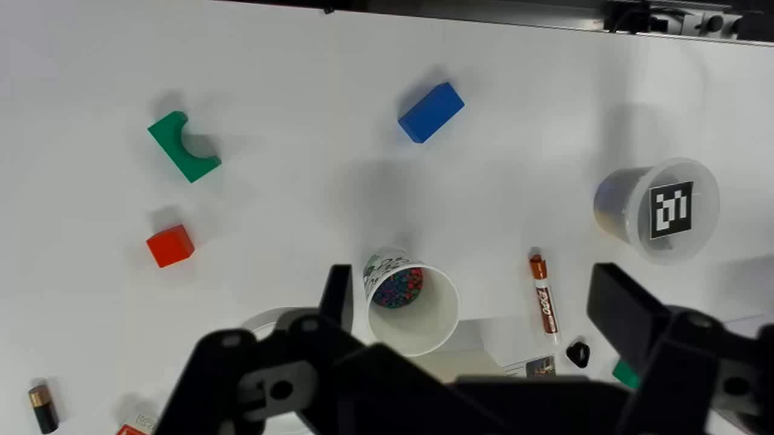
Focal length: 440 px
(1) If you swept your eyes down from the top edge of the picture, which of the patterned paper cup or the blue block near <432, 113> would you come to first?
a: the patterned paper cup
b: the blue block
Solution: b: the blue block
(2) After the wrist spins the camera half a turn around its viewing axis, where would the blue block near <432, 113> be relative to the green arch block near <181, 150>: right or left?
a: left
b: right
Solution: a: left
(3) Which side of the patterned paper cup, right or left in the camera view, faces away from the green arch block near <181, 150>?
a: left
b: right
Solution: b: right
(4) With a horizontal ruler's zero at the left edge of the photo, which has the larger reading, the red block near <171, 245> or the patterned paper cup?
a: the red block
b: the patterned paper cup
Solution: b: the patterned paper cup
